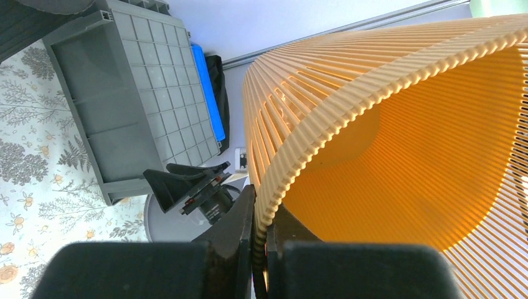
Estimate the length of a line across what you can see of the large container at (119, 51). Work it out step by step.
True size ≈ 31.3 cm
Edge pixels: (73, 116), (196, 69)
Apparent size = √((196 - 73)² + (116 - 69)²) = 132 px
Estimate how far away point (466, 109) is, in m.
0.18
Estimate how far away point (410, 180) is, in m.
0.22
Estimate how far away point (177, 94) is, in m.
0.65
